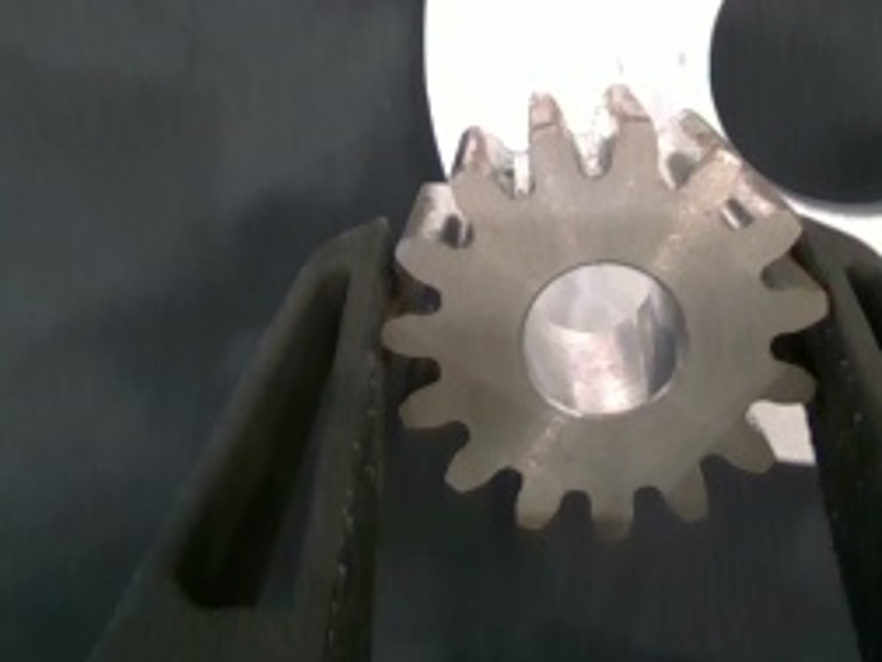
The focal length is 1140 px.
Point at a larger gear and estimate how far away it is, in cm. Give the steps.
Position in the image: (593, 253)
Edges: (581, 492), (634, 104)
Size in pixels = sqrt((634 - 581)^2 + (492 - 104)^2) = 392 px
Physical size ≈ 3.8 cm
Depth = focal length * physical size / size in pixels = 1140 * 3.8 / 392 = 11.1 cm
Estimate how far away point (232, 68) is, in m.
0.18
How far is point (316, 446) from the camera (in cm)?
10.0
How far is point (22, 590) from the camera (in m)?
0.22
